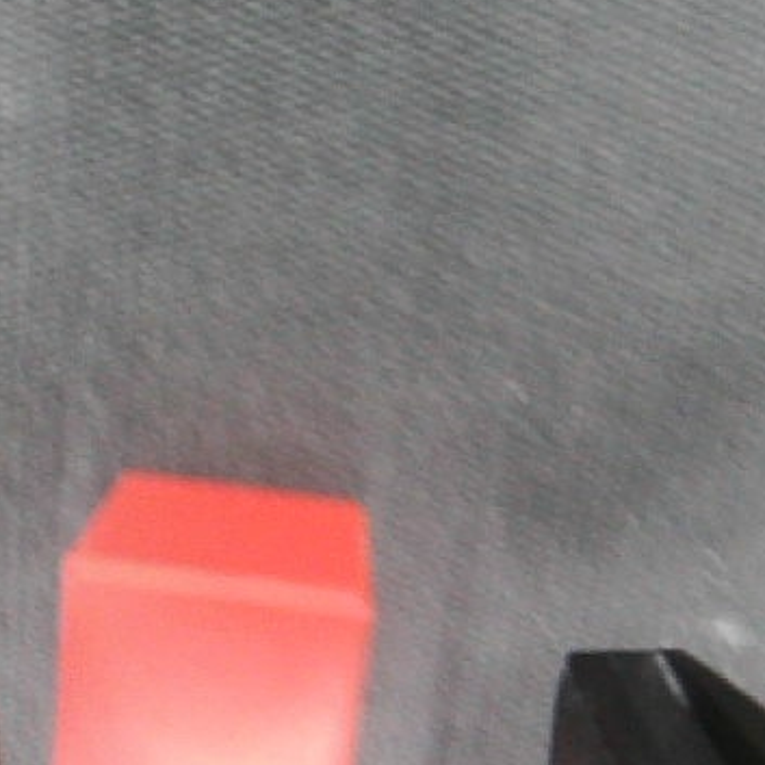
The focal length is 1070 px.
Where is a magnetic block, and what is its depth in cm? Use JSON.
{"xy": [219, 605], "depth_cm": 11.2}
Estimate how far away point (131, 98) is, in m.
0.127
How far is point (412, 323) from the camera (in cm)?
13.1
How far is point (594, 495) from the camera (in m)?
0.136
